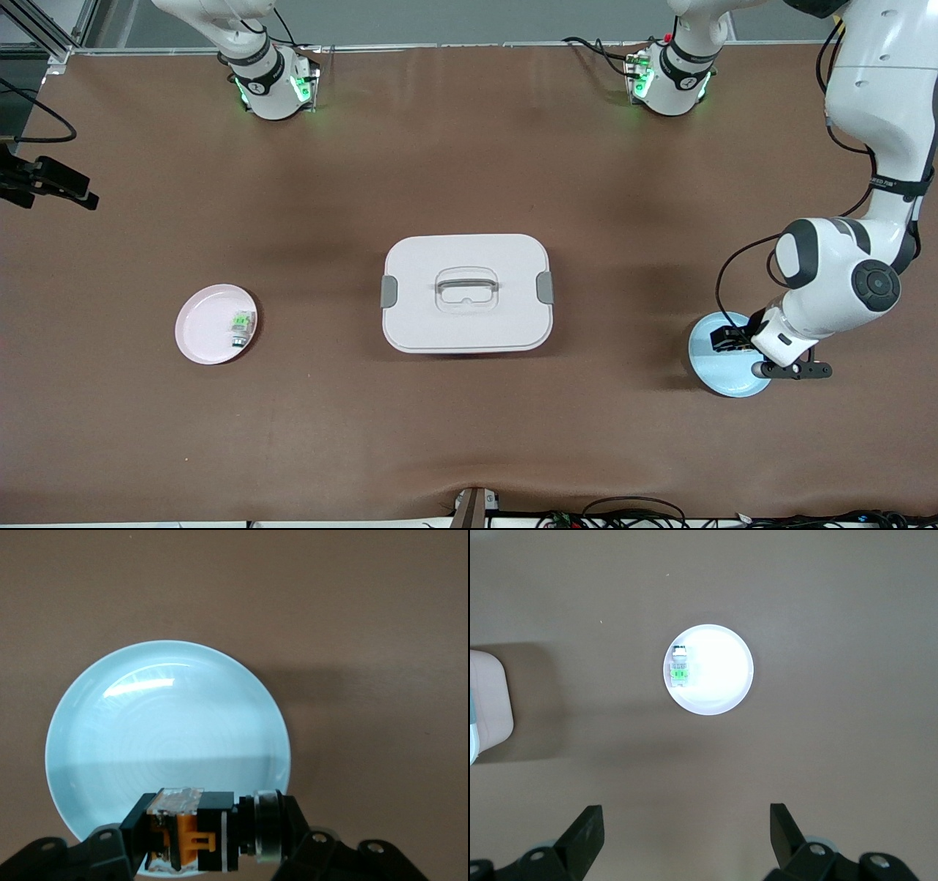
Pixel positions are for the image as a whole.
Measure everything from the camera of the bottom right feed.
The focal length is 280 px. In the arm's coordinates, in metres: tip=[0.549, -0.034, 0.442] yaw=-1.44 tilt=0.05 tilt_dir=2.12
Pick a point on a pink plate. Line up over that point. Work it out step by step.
Pink plate: at (718, 672)
Going straight down, the gripper lands at: (707, 706)
Error right in the image ≈ 0.024 m
Error up in the image ≈ 0.073 m
Image right, in the arm's axes = (cos(yaw), sin(yaw)) = (cos(-1.44), sin(-1.44)) = (0.130, -0.991)
Image up, in the arm's axes = (-sin(yaw), cos(yaw)) = (0.991, 0.130)
Move = error right × image right + error up × image up = 0.024 × (0.130, -0.991) + 0.073 × (0.991, 0.130) = (0.075, -0.014) m
Goal = tip + move = (0.549, -0.034) + (0.075, -0.014) = (0.624, -0.048) m
Distance to move = √(0.075² + (-0.014)²) = 0.076 m
Lined up already (within 0.02 m)? 0.076 ≥ 0.02, so no
